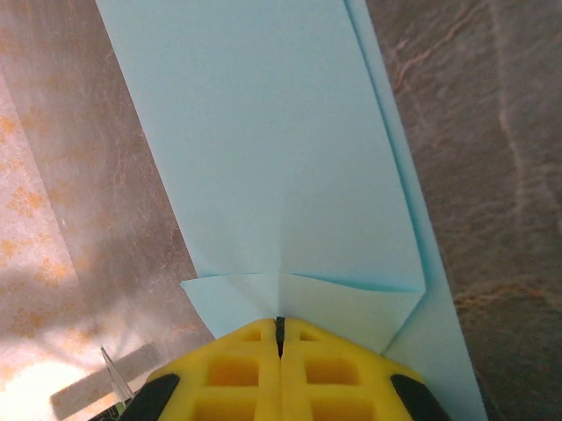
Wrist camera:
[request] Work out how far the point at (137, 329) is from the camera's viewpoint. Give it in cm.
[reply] 28.5
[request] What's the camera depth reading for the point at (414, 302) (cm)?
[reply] 5.7
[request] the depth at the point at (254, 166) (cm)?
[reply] 8.0
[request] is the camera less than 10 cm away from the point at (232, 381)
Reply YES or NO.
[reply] YES
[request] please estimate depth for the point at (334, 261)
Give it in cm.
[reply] 6.9
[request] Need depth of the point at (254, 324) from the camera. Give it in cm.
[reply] 8.7
